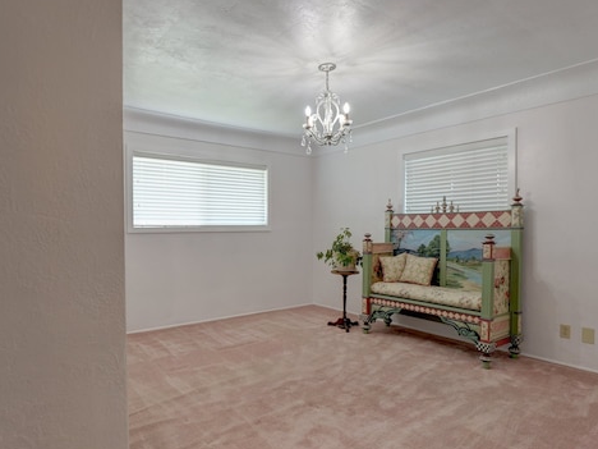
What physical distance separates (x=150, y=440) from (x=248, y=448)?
22.8 inches

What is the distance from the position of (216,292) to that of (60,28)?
171 inches

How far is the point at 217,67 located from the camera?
10.2 feet

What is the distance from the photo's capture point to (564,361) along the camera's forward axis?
3.39 meters

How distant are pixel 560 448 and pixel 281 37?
303 centimetres

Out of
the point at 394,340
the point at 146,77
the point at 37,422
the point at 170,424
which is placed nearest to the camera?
the point at 37,422

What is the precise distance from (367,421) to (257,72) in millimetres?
2818

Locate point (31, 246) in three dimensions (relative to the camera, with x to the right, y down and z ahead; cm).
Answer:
(-58, 5, 78)

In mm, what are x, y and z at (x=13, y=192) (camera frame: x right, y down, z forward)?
(-604, -67, 756)

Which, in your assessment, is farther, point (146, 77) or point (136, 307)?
point (136, 307)

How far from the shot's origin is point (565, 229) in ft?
11.3

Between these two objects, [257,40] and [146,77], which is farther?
[146,77]

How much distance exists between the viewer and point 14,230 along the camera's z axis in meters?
0.76

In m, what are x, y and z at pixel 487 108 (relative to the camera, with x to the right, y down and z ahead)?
(1.93, -1.19, 3.95)

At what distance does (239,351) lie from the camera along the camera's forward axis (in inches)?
142

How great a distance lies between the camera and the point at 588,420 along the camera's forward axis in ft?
7.80

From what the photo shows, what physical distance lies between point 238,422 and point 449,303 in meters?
2.31

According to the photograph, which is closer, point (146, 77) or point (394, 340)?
point (146, 77)

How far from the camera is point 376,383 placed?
2.88 meters

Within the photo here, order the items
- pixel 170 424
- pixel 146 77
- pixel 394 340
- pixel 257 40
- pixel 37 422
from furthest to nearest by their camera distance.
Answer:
pixel 394 340
pixel 146 77
pixel 257 40
pixel 170 424
pixel 37 422

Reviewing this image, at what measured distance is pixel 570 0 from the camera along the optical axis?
2.29m

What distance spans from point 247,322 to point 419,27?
12.1 feet

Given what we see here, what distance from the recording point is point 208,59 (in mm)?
2953
